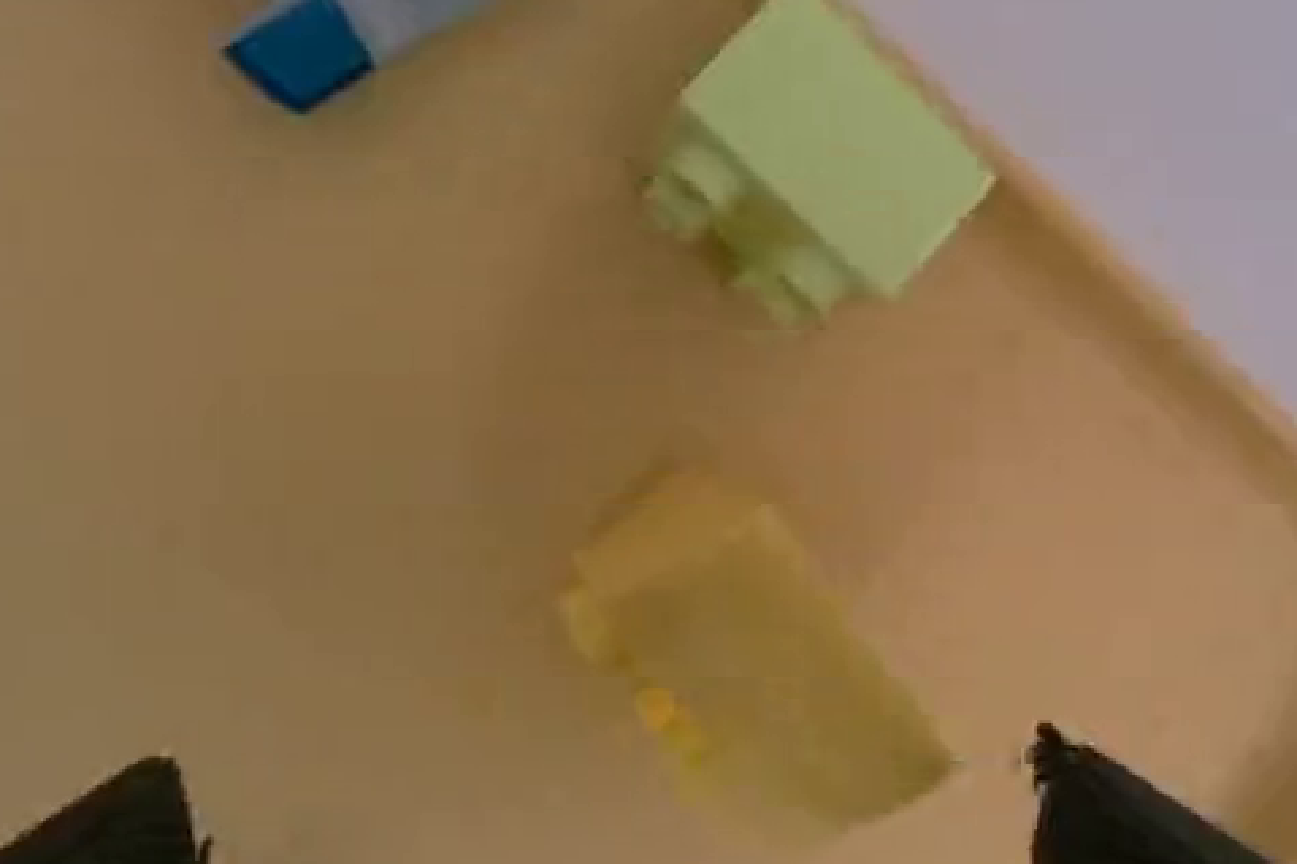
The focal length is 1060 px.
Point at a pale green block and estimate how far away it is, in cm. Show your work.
Location: (824, 125)
Edges: (730, 43), (932, 251)
Apparent size = sqrt((932 - 730)**2 + (251 - 43)**2) = 290 px
Actual size ~ 3.2 cm
Distance = focal length * actual size / apparent size = 1060 * 3.2 / 290 = 11.7 cm
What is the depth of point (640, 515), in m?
0.141
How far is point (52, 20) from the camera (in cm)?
13.7
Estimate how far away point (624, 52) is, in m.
0.144
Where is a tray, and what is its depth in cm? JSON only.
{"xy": [182, 418], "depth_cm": 14.0}
